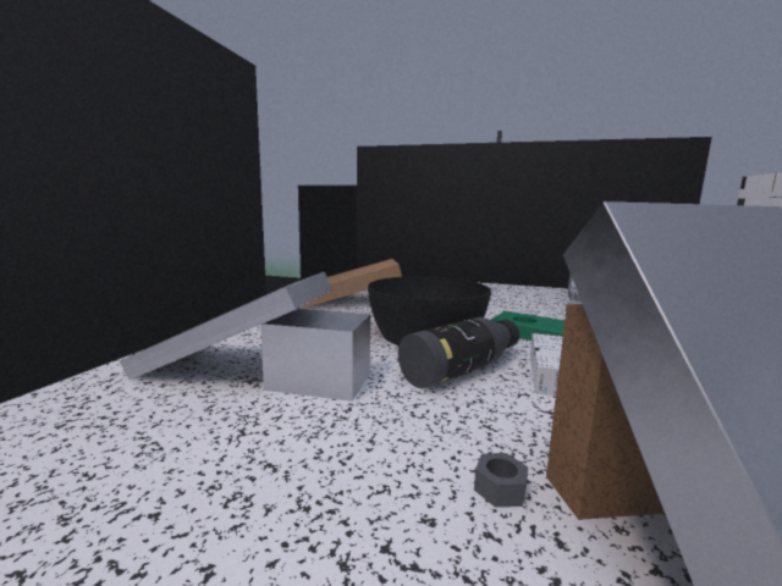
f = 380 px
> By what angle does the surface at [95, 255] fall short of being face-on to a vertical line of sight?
approximately 90 degrees
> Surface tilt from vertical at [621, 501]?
approximately 0 degrees
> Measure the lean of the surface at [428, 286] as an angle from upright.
approximately 8 degrees
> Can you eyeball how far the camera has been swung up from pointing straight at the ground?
approximately 78 degrees
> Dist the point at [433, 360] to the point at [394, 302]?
approximately 10.8 centimetres
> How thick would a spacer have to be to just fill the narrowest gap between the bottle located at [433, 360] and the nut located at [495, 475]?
approximately 9.5 centimetres
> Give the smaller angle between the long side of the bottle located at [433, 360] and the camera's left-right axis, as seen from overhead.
approximately 39 degrees
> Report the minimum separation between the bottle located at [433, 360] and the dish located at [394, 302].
approximately 0.8 centimetres
